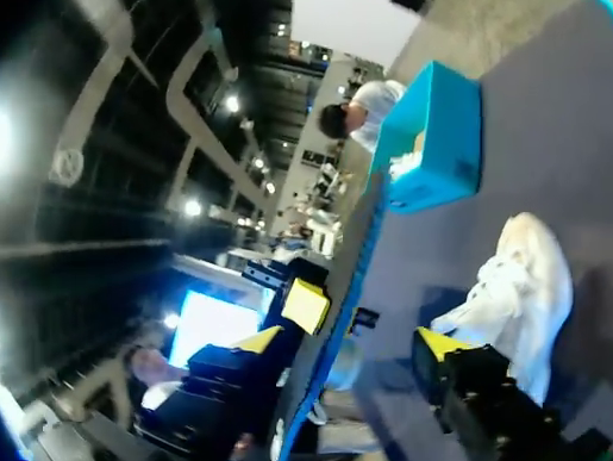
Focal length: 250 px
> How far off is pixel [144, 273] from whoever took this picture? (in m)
5.53
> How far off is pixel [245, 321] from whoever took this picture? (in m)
1.87
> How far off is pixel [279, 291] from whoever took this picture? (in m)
0.24
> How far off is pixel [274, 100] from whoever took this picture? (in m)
7.48
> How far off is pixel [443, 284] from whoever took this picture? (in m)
0.45
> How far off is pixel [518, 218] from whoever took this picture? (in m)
0.24
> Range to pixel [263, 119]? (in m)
7.96
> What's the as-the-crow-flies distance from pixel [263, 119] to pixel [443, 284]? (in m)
8.65
